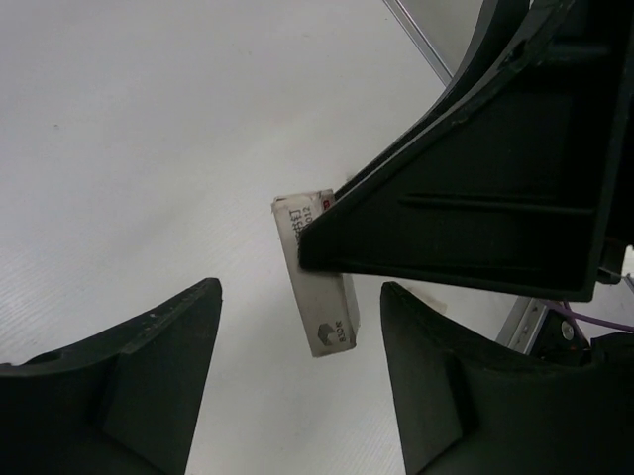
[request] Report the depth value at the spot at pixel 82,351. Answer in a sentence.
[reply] From the viewpoint of this photo, the spot at pixel 82,351 is 78 mm away.
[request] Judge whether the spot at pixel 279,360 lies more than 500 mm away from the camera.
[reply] No
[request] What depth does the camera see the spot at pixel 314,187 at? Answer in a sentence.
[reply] In this image, the depth of the spot at pixel 314,187 is roughly 423 mm.
